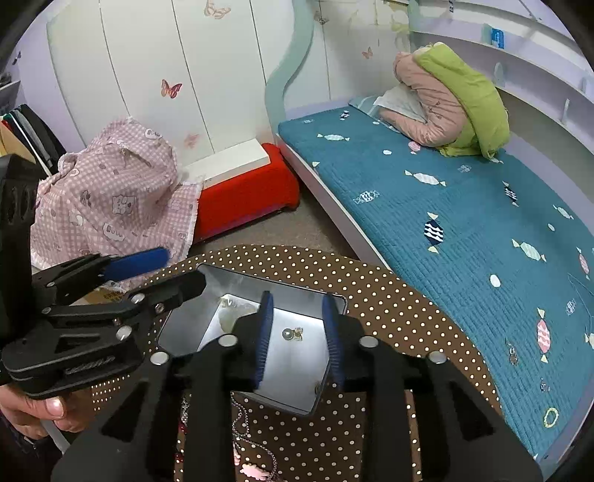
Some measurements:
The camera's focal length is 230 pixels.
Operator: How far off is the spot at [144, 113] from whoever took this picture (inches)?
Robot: Estimated at 35.9 inches.
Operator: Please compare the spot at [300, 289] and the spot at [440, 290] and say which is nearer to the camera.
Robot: The spot at [300, 289] is closest.
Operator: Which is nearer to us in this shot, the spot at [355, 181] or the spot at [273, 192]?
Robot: The spot at [355, 181], by the look of it.
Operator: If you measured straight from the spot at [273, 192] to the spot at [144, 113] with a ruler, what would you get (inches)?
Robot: My estimate is 35.4 inches.
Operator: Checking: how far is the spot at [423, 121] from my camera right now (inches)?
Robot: I'd say 34.3 inches.
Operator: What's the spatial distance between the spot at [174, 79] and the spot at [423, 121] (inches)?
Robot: About 50.9 inches.
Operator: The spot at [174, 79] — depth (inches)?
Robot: Maybe 33.9 inches.
